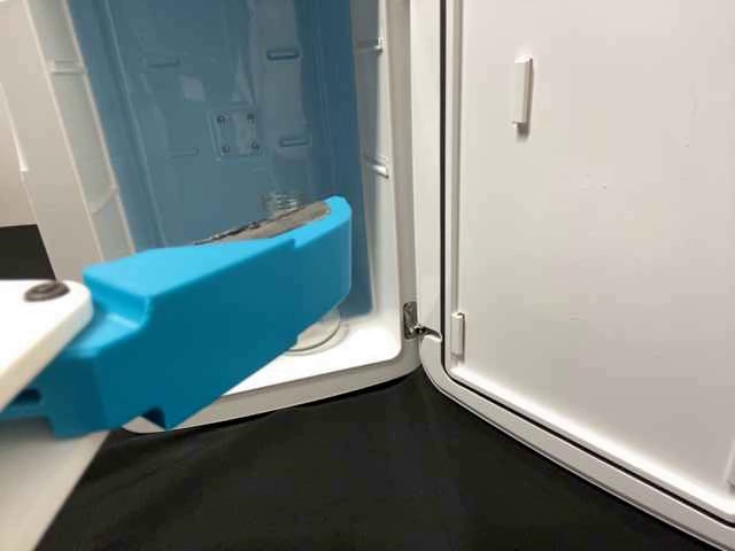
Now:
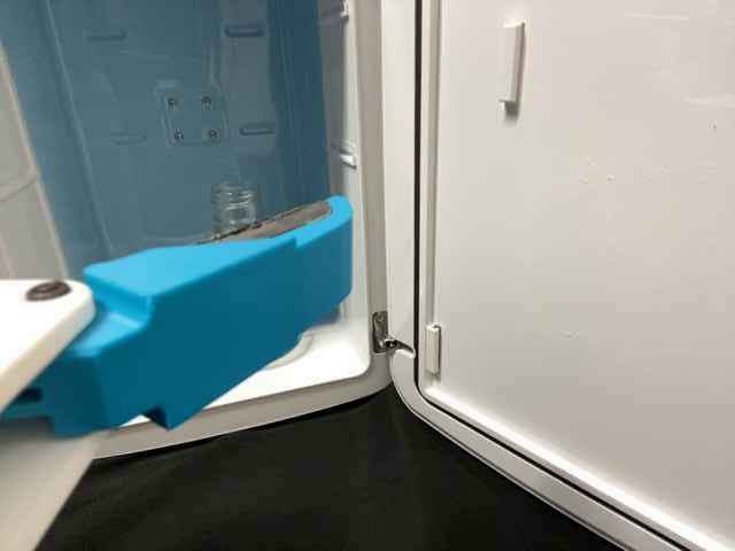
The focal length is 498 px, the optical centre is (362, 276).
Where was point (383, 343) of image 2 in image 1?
[412, 330]
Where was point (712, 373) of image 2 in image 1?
[693, 346]
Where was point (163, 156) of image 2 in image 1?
[212, 168]
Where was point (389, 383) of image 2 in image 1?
[419, 366]
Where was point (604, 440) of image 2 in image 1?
[607, 406]
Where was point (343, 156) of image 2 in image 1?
[377, 167]
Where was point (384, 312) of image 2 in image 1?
[413, 303]
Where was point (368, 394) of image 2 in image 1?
[399, 376]
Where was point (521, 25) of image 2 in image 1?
[530, 61]
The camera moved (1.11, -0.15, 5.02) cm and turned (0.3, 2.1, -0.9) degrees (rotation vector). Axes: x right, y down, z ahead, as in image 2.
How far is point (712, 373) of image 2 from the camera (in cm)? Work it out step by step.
In image 1: (693, 346)
Lens distortion: small
Corrected for the turn = (693, 346) rotated by (-0.3, -2.1, 0.9) degrees = (666, 352)
Parallax in x = 666 - 712 = -46 px
Pixels from centre = 666 - 362 = 304 px
Depth = (focal length * move right - pixels from centre * move ahead) / parallax = (498 * 1.11 - 304 * 5.02) / (-46) = (552.78 - 1526.08) / (-46) = -973.3 / (-46) = 21.2 cm
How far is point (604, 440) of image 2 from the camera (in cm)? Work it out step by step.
In image 1: (607, 406)
Lens distortion: small
Corrected for the turn = (607, 406) rotated by (-0.3, -2.1, 0.9) degrees = (583, 410)
Parallax in y = 410 - 440 = -30 px
Pixels from centre = 410 - 276 = 134 px
Depth = (focal length * move down - pixels from centre * move ahead) / parallax = (498 * (-0.15) - 134 * 5.02) / (-30) = (-74.7 - 672.68) / (-30) = -747.38 / (-30) = 24.9 cm
